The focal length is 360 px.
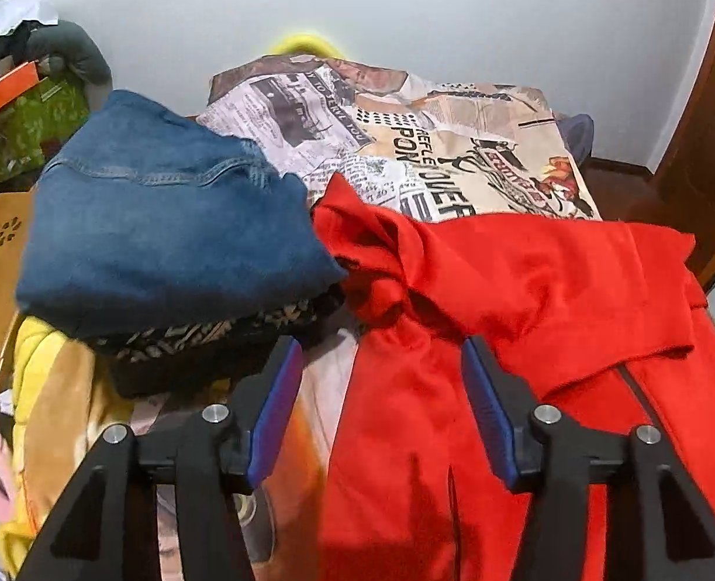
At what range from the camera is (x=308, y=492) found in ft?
0.832

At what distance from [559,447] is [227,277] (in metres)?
0.195

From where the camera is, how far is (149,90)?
3.673 feet

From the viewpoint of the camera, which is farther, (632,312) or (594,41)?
(594,41)

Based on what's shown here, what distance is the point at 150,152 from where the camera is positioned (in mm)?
266

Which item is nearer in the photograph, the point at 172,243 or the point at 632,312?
the point at 172,243

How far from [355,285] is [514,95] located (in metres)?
0.669

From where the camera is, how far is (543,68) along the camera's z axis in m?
1.199

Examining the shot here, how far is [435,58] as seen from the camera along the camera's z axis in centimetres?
117.5

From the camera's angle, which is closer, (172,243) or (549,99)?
(172,243)

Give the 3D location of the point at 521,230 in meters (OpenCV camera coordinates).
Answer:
(0.169, -0.060, 0.340)

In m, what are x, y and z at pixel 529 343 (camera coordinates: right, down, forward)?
(0.140, 0.046, 0.270)

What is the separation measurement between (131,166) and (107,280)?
0.412ft

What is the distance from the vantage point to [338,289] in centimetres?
29.7

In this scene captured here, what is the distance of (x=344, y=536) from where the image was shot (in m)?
0.197

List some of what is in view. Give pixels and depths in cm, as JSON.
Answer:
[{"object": "jeans", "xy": [165, 216], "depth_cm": 21.9}]

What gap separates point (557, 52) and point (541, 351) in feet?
5.085

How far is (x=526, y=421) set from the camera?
7.5 cm
